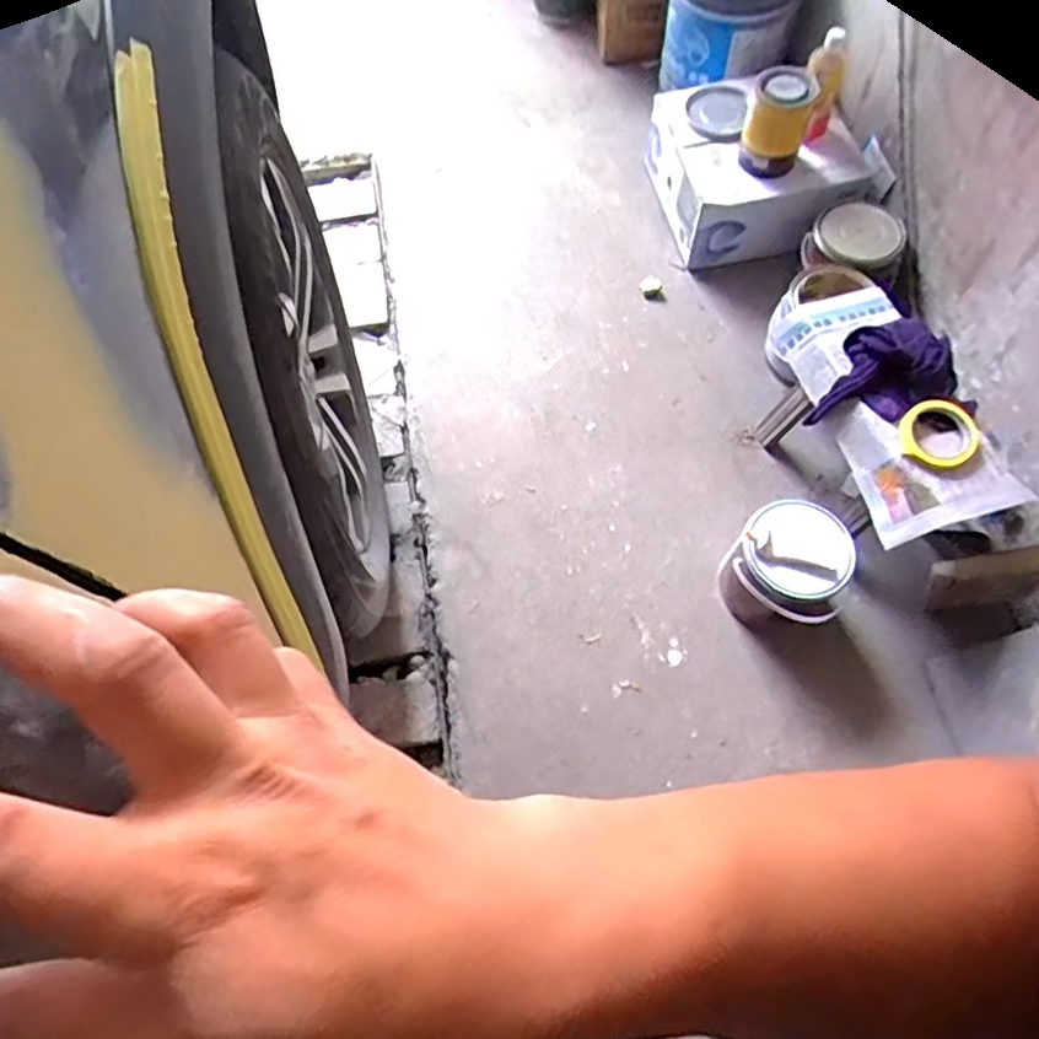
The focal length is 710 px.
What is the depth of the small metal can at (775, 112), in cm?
127.1
